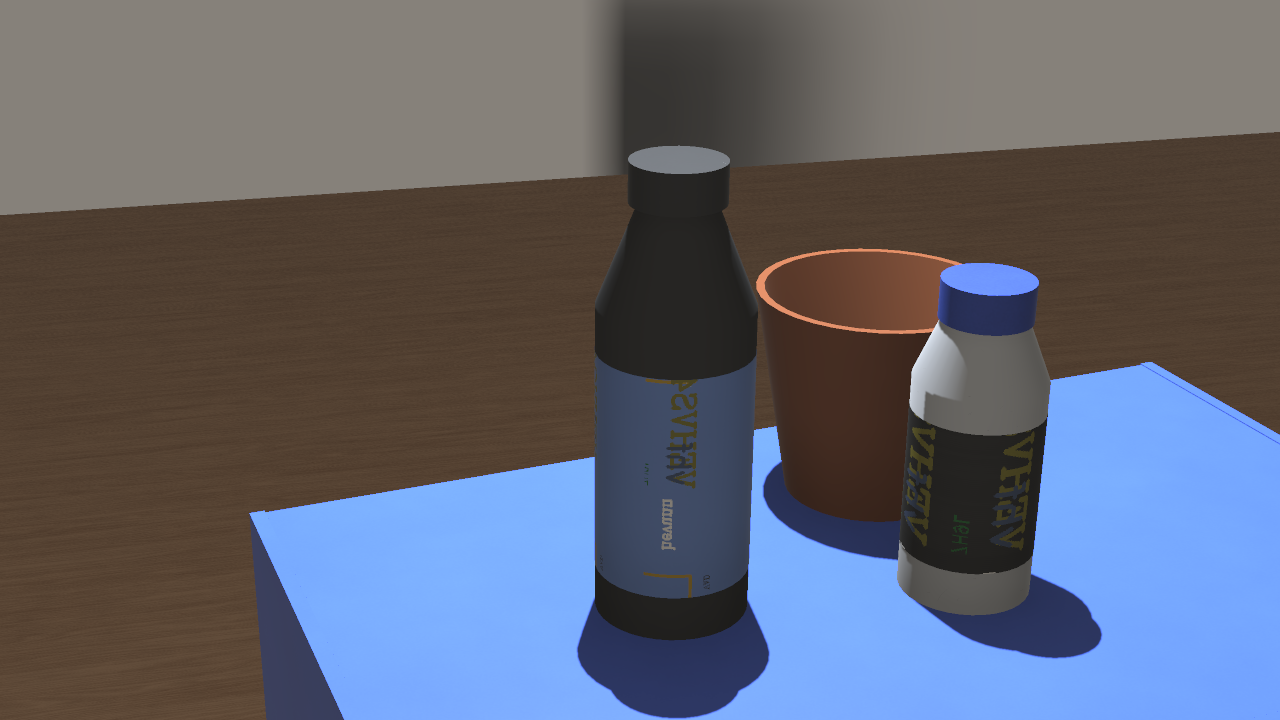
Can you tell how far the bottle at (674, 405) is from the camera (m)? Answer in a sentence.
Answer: Along the camera's viewing axis, the bottle at (674, 405) is 0.528 metres out.
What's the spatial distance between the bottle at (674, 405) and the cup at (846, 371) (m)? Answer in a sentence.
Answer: Taking depth into account, the bottle at (674, 405) and the cup at (846, 371) are 0.097 metres apart.
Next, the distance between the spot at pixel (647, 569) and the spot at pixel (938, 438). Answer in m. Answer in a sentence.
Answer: The segment joining the spot at pixel (647, 569) and the spot at pixel (938, 438) has a length of 0.099 metres.
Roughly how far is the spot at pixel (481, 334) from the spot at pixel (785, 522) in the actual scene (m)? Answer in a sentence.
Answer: In the real scene, the spot at pixel (481, 334) and the spot at pixel (785, 522) are separated by 3.758 metres, point to point.
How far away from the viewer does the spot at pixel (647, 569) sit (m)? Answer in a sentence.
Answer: From the viewpoint of this photo, the spot at pixel (647, 569) is 0.551 metres away.
